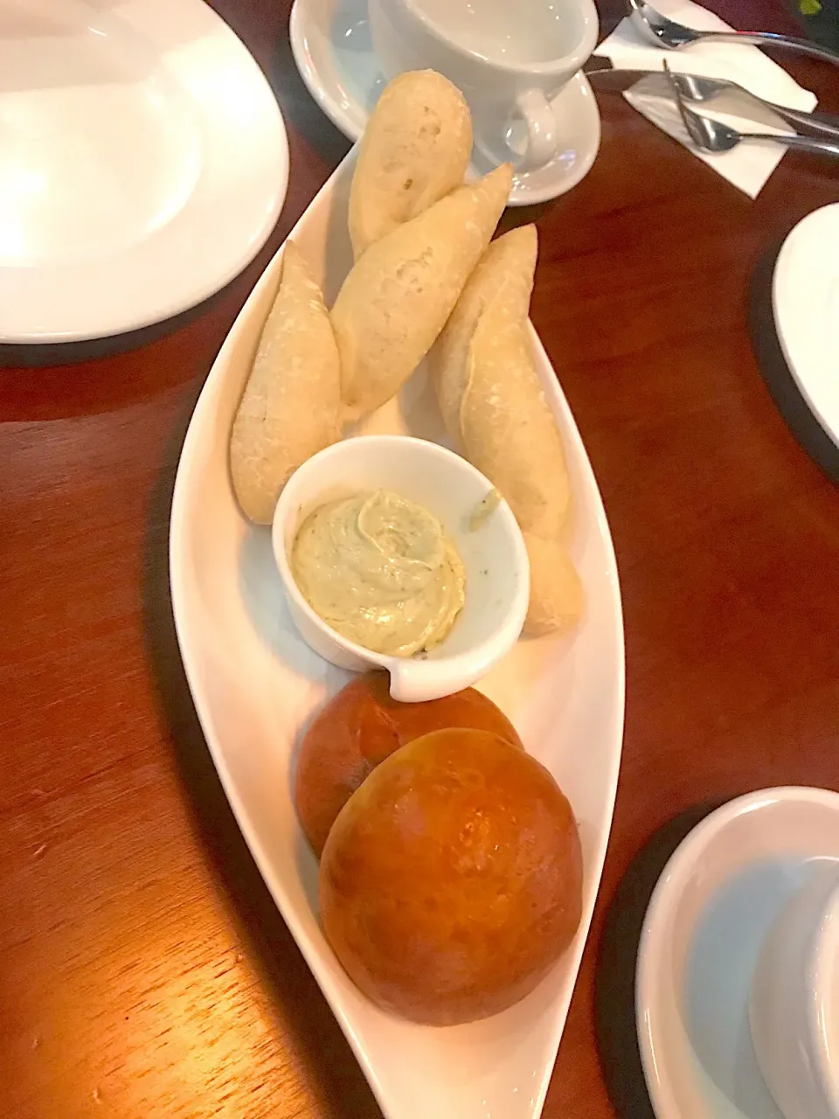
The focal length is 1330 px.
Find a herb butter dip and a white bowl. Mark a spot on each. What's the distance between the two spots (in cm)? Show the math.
Herb butter dip: at (380, 573), depth ~ 39.7 cm
White bowl: at (474, 547), depth ~ 42.0 cm
Offset across the image ~ 3.0 cm
Depth offset = 42.0 - 39.7 = 2.3 cm
Straight-line distance = sqrt(offset across the image**2 + depth offset**2) = sqrt(3.0**2 + 2.3**2) = 3.8 cm
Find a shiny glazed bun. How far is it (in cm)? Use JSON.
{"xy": [452, 878], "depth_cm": 33.8}
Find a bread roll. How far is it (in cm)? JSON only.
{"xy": [510, 416], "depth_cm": 43.1}
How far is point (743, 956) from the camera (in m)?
0.393
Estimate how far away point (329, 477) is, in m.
0.409
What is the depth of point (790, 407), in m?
0.547
